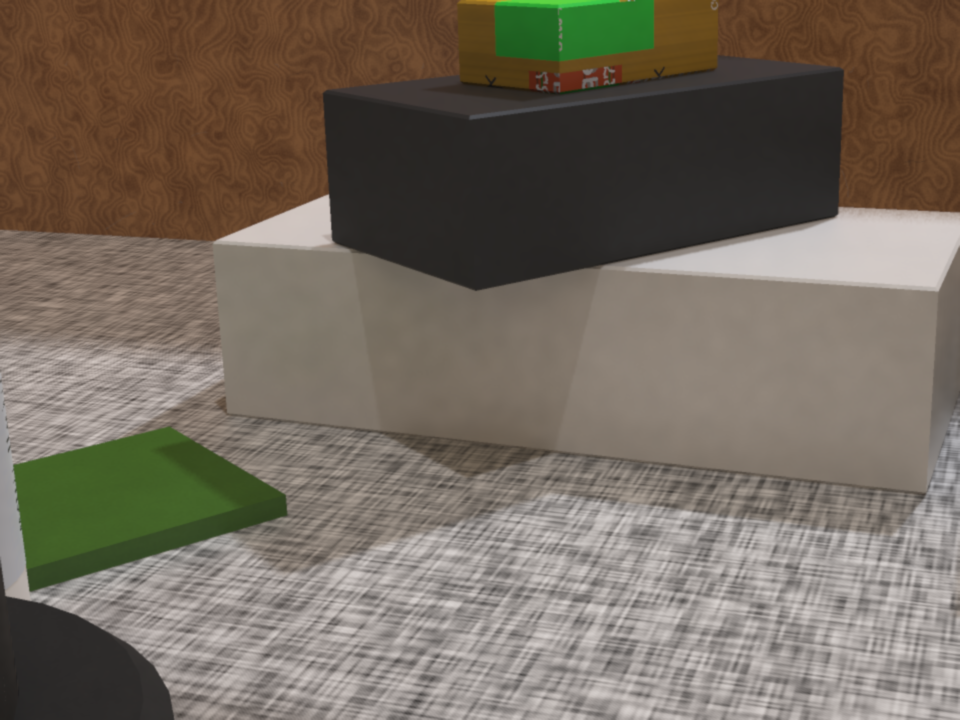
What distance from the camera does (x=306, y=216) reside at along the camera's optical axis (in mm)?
450

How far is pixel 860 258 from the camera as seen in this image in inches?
14.92

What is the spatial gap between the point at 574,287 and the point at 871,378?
77mm

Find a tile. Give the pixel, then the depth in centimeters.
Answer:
(131,503), 36.2 centimeters

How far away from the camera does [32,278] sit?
605 millimetres

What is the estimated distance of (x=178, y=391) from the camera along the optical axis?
0.461 meters

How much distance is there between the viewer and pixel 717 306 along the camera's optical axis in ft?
1.218

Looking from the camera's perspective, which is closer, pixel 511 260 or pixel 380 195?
pixel 511 260

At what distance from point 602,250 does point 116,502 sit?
0.440ft

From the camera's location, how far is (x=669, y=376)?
1.251 ft

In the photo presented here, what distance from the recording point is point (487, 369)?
0.401 m

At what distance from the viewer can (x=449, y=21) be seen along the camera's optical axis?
594 mm

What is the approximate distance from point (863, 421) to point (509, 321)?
0.306 ft

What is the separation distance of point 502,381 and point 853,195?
0.218 metres

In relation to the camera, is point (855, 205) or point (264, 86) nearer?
point (855, 205)

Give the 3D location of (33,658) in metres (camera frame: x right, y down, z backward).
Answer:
(-0.067, 0.045, -0.228)

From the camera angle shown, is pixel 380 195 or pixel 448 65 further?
pixel 448 65

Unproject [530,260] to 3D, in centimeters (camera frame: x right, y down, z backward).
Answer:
(1.2, -2.4, -36.6)
